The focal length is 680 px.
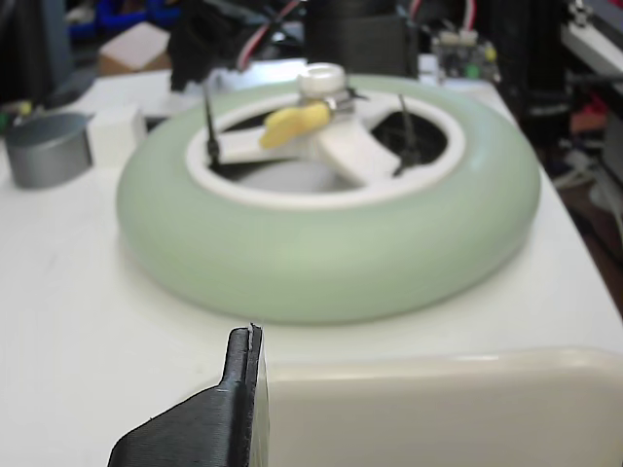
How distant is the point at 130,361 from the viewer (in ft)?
1.103

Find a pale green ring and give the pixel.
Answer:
(331, 208)

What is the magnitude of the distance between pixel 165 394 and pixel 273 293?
7.5 cm

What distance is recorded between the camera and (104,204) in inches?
19.08

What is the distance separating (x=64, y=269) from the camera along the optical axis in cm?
41.4

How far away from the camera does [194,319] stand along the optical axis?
365mm

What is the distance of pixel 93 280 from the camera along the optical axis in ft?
1.315

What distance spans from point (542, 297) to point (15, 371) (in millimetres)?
303

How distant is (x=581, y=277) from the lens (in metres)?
0.378

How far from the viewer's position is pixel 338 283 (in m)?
0.325

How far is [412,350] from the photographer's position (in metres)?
0.342

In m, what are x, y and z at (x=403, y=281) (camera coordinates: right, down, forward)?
(0.037, 0.023, 0.334)

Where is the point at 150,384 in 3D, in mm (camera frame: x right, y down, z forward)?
(-90, 75, 321)

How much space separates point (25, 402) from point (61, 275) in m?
0.117

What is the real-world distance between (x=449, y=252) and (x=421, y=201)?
0.030 m

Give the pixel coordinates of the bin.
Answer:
(439, 409)

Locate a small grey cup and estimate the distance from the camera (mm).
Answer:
[48,148], 502 mm
